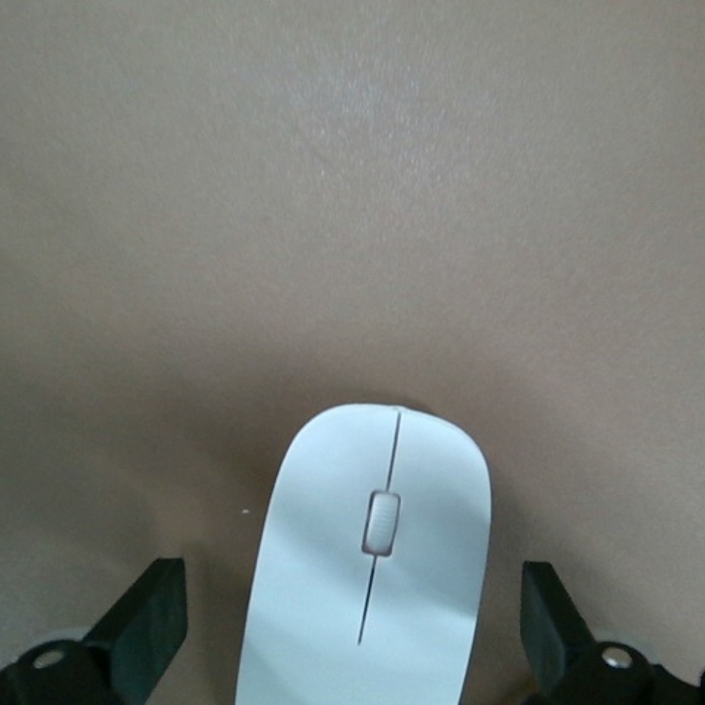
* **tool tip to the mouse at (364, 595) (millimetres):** 21
